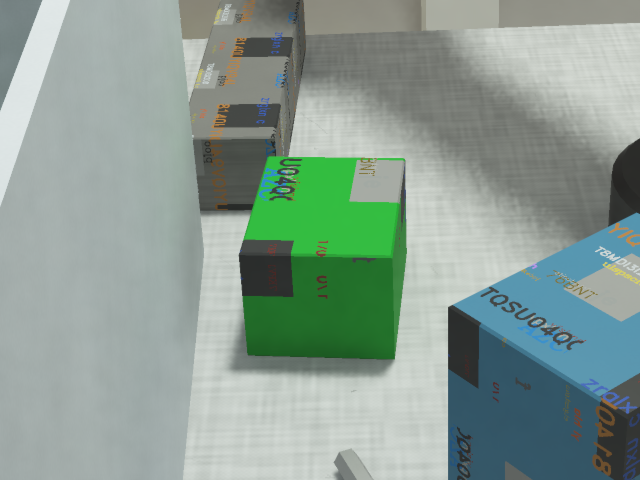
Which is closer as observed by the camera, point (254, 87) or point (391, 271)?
point (391, 271)

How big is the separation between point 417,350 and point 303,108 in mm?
229

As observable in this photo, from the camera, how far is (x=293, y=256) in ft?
1.842

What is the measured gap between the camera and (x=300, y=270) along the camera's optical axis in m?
0.565

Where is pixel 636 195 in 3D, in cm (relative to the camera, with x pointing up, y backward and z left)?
(1.9, -61.6, -13.4)

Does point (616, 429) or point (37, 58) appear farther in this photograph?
point (616, 429)

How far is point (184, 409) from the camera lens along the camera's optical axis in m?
0.544

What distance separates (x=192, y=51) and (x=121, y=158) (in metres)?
0.450

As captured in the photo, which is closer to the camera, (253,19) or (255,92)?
(255,92)

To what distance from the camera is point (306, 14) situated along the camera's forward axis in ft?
8.407

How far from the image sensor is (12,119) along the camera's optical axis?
286mm

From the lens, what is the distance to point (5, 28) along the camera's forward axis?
1.948ft

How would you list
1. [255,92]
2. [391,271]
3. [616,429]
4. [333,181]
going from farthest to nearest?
[255,92], [333,181], [391,271], [616,429]

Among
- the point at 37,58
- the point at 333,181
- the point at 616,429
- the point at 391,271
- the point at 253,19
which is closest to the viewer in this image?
the point at 37,58

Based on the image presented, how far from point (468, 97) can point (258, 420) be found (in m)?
0.290

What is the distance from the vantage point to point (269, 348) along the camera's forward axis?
0.586m

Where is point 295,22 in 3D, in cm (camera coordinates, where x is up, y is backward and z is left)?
(11.7, -78.2, 1.3)

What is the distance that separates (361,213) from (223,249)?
0.322 ft

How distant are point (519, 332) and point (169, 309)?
0.166 m

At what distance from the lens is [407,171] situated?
715 mm

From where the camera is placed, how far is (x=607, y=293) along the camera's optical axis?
0.396 meters

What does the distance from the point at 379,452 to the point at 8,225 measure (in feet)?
0.966

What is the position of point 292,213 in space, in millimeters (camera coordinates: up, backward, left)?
(11, -588, 11)
